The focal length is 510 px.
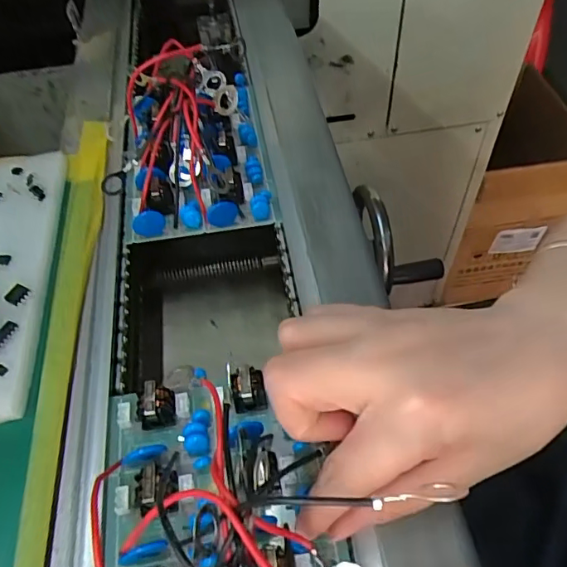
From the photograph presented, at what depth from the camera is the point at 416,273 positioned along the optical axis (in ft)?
1.43

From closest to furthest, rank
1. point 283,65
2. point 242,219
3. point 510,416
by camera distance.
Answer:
point 510,416, point 242,219, point 283,65

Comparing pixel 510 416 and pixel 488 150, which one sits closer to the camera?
pixel 510 416

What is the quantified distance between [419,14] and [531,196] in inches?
19.77

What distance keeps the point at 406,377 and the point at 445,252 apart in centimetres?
87.5

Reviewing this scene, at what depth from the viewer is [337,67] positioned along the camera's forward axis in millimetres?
608

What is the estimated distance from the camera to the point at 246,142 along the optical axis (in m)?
0.37

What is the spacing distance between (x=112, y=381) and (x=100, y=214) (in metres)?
0.12

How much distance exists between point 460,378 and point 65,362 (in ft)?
0.61

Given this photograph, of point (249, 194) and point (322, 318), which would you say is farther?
point (249, 194)

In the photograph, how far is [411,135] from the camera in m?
0.72

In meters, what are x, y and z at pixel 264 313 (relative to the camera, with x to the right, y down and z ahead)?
(-0.015, 0.024, 0.404)

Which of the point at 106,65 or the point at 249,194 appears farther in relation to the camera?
the point at 106,65

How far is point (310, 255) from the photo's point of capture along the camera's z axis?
0.29m

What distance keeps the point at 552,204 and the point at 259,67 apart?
2.367 ft

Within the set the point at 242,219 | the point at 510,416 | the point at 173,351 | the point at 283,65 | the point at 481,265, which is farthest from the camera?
the point at 481,265

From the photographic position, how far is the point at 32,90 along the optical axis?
56.9cm

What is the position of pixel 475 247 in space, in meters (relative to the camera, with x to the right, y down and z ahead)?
(0.378, -0.071, 1.002)

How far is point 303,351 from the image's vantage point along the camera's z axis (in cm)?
17.9

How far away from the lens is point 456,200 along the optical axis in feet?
2.89

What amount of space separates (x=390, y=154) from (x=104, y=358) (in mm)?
588

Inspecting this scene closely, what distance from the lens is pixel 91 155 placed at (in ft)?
1.15

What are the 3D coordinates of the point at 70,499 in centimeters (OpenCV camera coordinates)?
(-9.2, 9.3, 21.9)
